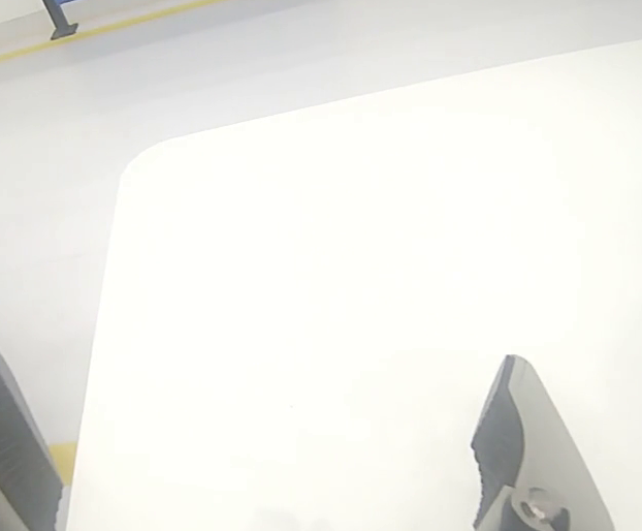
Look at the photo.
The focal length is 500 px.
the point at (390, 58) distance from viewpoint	83.0 inches
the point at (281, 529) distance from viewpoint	9.1 inches
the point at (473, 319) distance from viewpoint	12.1 inches
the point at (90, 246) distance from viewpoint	62.1 inches
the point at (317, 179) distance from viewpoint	16.8 inches
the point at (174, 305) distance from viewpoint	13.8 inches
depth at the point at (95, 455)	10.9 inches
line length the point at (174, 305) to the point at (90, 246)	54.9 inches
